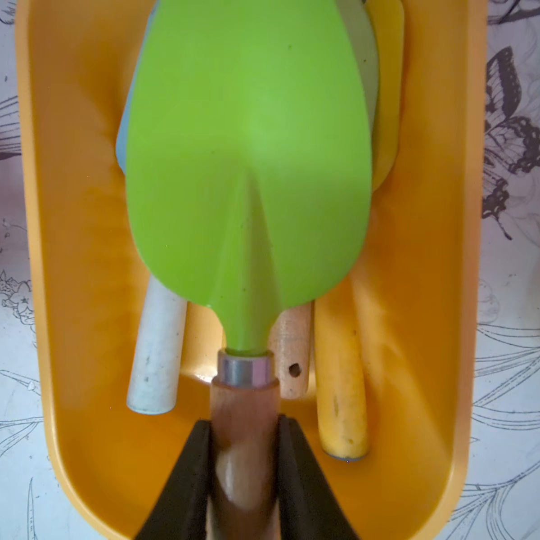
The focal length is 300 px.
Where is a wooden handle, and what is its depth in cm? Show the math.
Pixel: (245, 409)
Edges: (211, 459), (274, 459)
Size in pixels = 274 − 211 = 63 px
Actual size ≈ 1.6 cm
Depth = focal length × actual size ÷ size in pixels = 300 × 1.6 ÷ 63 = 7.6 cm
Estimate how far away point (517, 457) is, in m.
0.17
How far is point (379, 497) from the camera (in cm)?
12.8
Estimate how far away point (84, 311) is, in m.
0.14
